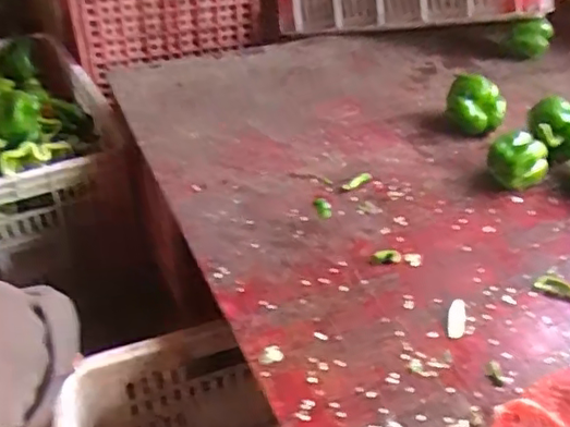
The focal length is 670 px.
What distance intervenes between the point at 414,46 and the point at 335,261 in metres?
0.571

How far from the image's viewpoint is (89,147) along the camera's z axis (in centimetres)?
120.2

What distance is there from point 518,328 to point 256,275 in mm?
278

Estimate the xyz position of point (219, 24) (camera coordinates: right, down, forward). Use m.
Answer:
(-0.134, -0.389, 1.379)

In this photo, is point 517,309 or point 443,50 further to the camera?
point 443,50

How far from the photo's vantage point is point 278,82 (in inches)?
45.08

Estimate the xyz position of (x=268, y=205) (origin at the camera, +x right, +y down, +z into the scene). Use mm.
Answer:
(-20, -10, 835)

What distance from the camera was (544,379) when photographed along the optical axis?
0.607 meters

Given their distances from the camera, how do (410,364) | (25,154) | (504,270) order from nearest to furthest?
1. (410,364)
2. (504,270)
3. (25,154)

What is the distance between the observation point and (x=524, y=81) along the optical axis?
1195 mm

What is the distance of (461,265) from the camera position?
0.745 metres

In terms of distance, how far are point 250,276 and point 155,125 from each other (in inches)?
15.09

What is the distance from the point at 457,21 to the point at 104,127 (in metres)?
0.684

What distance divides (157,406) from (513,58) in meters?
0.836

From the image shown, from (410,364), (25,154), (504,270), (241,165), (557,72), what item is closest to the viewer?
(410,364)

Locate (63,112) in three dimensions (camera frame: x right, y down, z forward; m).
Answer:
(-0.413, -0.190, 1.283)

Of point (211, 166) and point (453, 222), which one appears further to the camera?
point (211, 166)

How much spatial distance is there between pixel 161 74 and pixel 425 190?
1.897ft

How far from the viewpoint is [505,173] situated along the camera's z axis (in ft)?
2.684

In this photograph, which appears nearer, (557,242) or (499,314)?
(499,314)

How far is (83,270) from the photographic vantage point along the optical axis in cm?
109.9

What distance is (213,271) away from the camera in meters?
0.736

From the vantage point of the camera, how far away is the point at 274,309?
0.695 metres
